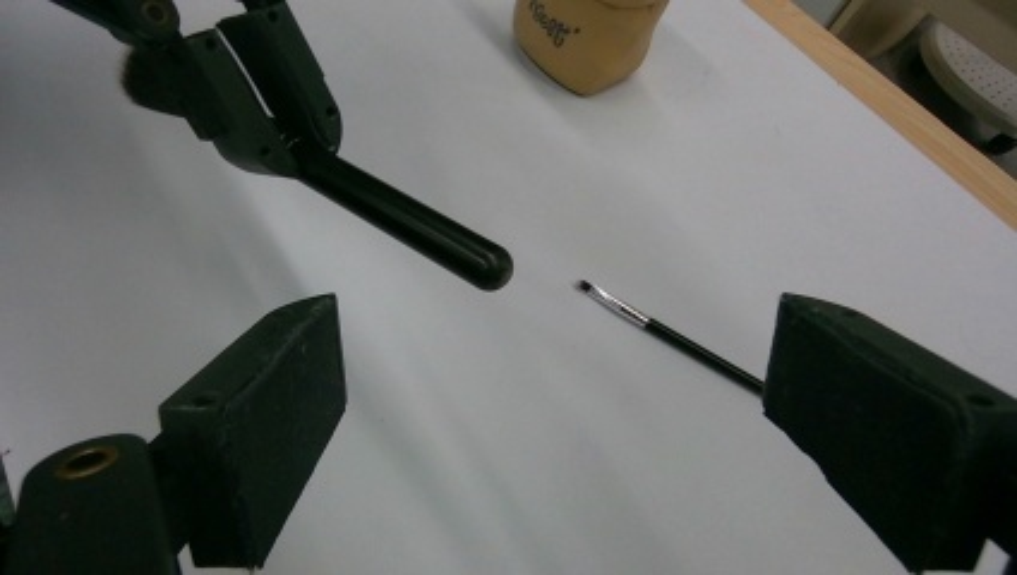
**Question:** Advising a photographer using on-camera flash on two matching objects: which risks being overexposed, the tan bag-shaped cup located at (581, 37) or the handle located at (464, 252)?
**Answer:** the handle

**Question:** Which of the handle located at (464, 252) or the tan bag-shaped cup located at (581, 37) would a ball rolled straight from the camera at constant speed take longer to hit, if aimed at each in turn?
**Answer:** the tan bag-shaped cup

